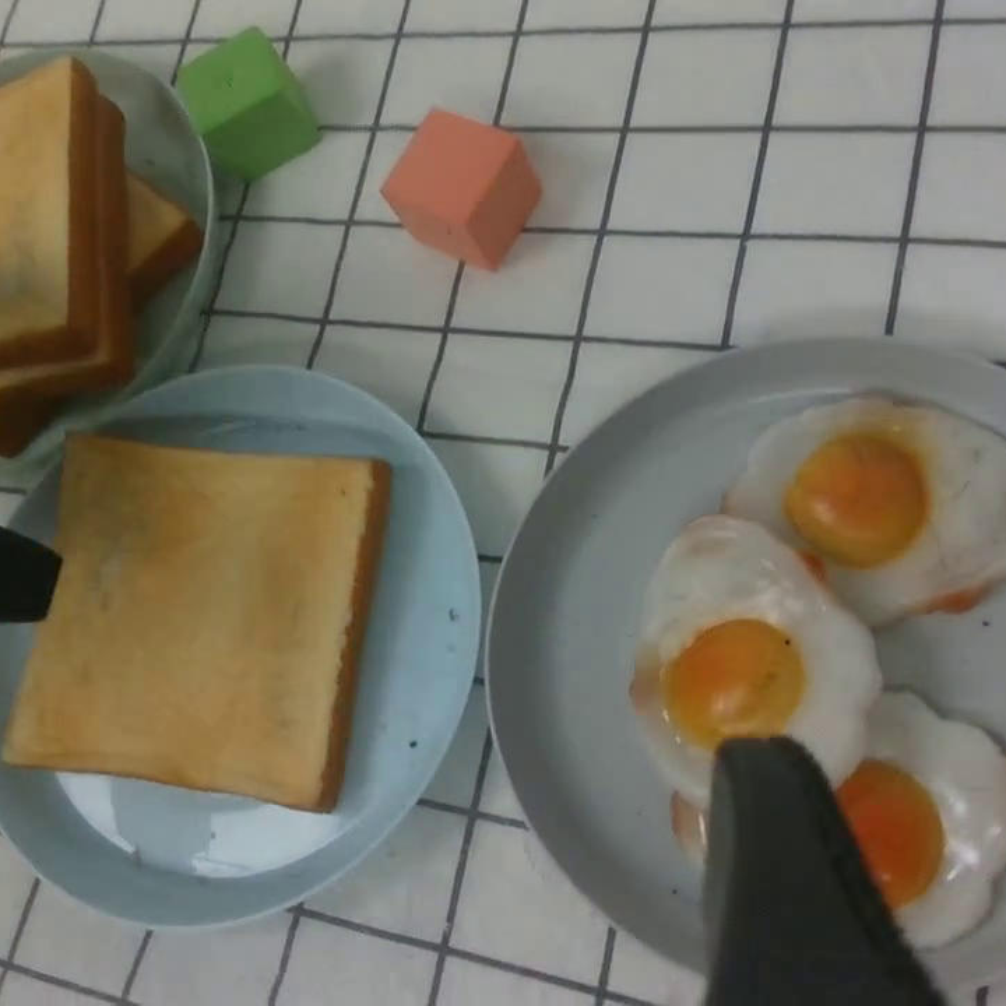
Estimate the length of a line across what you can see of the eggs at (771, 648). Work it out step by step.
Actual size ≈ 6.8 cm
Opposite edges: (633, 674), (868, 631)
Size in the image = √((868 − 633)² + (674 − 631)²) = 239 px
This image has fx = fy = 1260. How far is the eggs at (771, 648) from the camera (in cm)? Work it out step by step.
Distance from the camera = focal length × actual size ÷ size in the image = 1260 × 6.8 ÷ 239 = 35.8 cm
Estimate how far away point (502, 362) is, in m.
0.43
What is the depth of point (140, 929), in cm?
41.2
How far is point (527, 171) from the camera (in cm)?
43.0
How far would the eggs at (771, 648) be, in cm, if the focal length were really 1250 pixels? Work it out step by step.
Distance from the camera = focal length × actual size ÷ size in the image = 1250 × 6.8 ÷ 239 = 35.6 cm
